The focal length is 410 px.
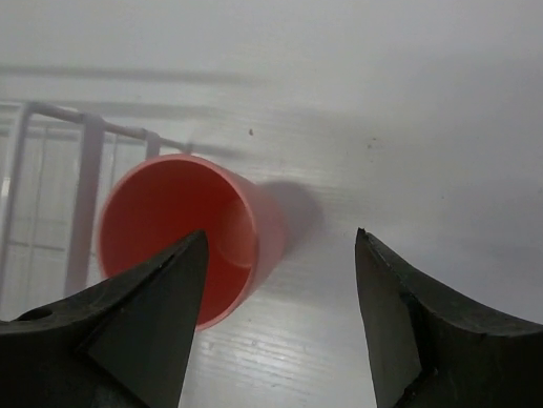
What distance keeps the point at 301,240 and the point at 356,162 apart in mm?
62

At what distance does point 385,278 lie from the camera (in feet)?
0.33

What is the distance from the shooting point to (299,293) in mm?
274

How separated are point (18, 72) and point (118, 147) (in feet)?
0.37

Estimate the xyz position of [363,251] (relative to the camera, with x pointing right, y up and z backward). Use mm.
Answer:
(29, -15, -128)

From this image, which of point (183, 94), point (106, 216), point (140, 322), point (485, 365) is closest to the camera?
point (485, 365)

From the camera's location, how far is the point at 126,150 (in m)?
0.31

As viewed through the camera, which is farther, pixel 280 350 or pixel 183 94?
pixel 183 94

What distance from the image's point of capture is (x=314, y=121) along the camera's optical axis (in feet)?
0.90

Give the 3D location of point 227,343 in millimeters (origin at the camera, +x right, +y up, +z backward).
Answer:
(-30, -95, -286)

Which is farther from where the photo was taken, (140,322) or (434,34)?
(434,34)

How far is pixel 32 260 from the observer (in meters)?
0.33

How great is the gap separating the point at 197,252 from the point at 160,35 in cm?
22.6

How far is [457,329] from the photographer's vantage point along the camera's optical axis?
6.3 cm

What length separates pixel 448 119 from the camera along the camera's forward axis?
252 millimetres

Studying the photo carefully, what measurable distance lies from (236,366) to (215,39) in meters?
0.23

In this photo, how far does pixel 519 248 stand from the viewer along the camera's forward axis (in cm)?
24.0

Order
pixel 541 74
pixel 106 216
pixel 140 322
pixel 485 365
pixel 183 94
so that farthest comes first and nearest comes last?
pixel 183 94
pixel 541 74
pixel 106 216
pixel 140 322
pixel 485 365

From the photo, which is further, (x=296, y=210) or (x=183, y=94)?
(x=183, y=94)

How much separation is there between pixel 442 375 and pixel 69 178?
12.57 inches

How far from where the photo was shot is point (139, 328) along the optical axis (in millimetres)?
89

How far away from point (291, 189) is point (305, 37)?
0.342 ft

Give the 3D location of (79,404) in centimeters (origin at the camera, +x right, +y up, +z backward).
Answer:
(-3.1, -3.2, -6.8)
